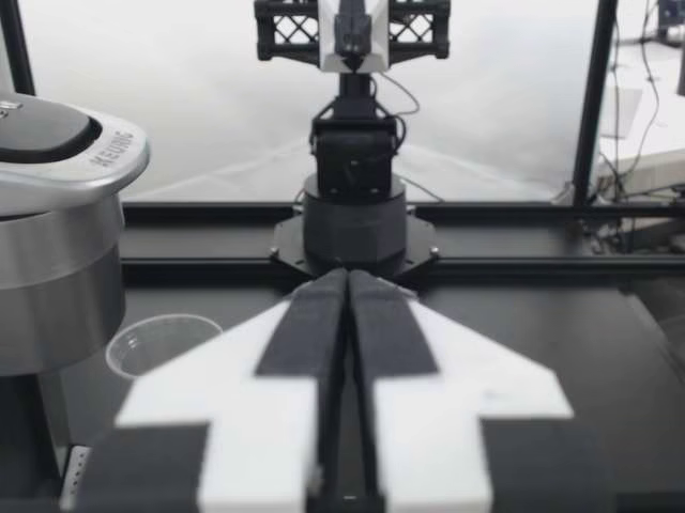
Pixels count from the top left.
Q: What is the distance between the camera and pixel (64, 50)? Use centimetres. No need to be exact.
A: Approximately 93 cm.
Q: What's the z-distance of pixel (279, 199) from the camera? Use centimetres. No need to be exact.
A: It's about 102 cm away.
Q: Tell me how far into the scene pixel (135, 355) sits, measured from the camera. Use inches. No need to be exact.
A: Close to 23 in.
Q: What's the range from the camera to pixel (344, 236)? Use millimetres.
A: Depth: 723 mm.
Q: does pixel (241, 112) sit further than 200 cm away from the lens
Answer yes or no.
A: no
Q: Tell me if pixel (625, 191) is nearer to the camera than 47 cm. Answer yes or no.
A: no
